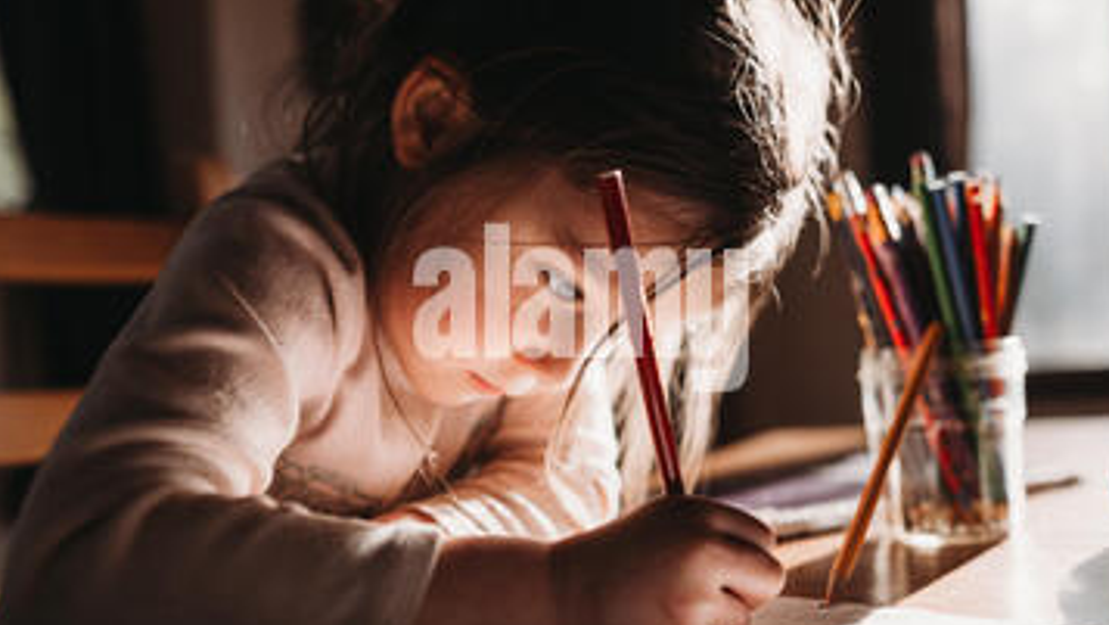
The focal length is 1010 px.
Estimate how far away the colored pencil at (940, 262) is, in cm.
46.5
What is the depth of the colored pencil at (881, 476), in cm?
36.9
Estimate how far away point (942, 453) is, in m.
0.473
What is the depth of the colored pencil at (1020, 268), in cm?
48.7
